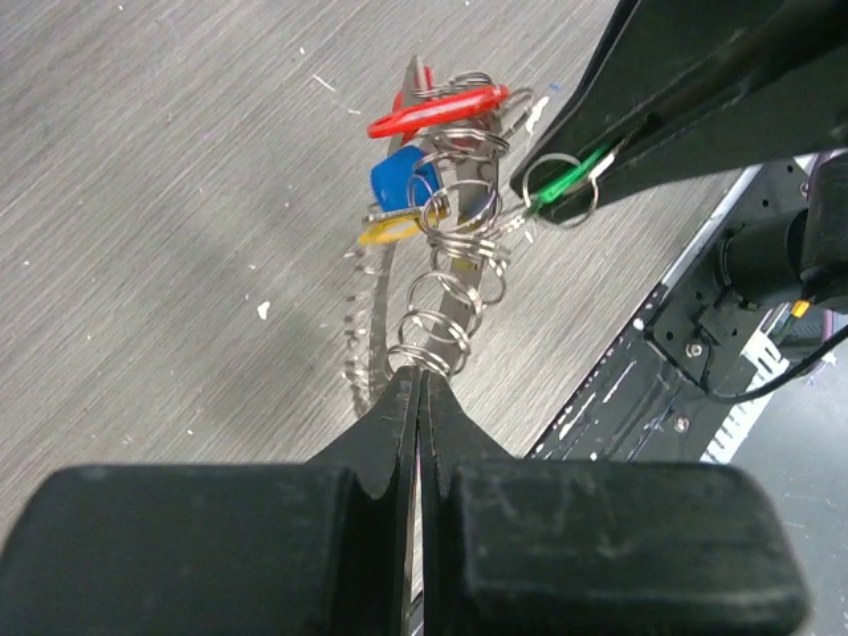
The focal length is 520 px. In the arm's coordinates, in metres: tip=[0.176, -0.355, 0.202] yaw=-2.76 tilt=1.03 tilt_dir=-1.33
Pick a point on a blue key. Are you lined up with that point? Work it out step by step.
Blue key: at (392, 172)
Spot straight below the gripper: (349, 384)
Gap right in the image ≈ -0.005 m (measured parallel to the ground, though from here the point appears right of the landing spot)
Gap up in the image ≈ 0.069 m
Image right, in the arm's axes = (cos(yaw), sin(yaw)) = (cos(-2.76), sin(-2.76)) = (-0.928, -0.372)
Image up, in the arm's axes = (-sin(yaw), cos(yaw)) = (0.372, -0.928)
Move = gap right × image right + gap up × image up = -0.005 × (-0.928, -0.372) + 0.069 × (0.372, -0.928) = (0.030, -0.062) m
Goal = tip + move = (0.176, -0.355) + (0.030, -0.062) = (0.206, -0.417) m
Distance to move = √(0.030² + (-0.062)²) = 0.069 m
Lined up (within 0.02 m)? 0.069 ≥ 0.02, so no
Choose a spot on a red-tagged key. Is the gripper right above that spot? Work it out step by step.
Red-tagged key: at (475, 102)
Spot straight below the gripper: (349, 384)
Gap right in the image ≈ 0.012 m
Gap up in the image ≈ 0.078 m
Image right, in the arm's axes = (cos(yaw), sin(yaw)) = (cos(-2.76), sin(-2.76)) = (-0.928, -0.372)
Image up, in the arm's axes = (-sin(yaw), cos(yaw)) = (0.372, -0.928)
Move = gap right × image right + gap up × image up = 0.012 × (-0.928, -0.372) + 0.078 × (0.372, -0.928) = (0.018, -0.077) m
Goal = tip + move = (0.176, -0.355) + (0.018, -0.077) = (0.194, -0.432) m
Distance to move = √(0.018² + (-0.077)²) = 0.079 m
Lined up (within 0.02 m)? 0.079 ≥ 0.02, so no
